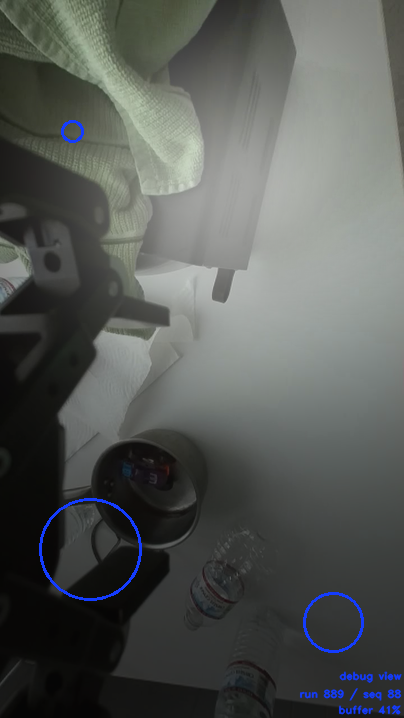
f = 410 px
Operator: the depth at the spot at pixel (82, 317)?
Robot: 96mm
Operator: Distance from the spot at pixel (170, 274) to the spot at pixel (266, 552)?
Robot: 414mm
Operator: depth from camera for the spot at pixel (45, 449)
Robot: 90mm
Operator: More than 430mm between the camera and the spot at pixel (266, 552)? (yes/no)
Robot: Yes
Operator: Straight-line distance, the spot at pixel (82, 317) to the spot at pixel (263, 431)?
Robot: 487mm
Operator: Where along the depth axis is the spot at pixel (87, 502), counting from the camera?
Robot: 577mm
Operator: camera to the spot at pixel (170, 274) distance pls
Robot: 561mm
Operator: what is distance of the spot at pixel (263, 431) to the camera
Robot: 558mm
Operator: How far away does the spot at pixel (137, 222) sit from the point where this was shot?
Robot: 319mm
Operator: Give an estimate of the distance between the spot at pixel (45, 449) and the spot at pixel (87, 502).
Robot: 533mm
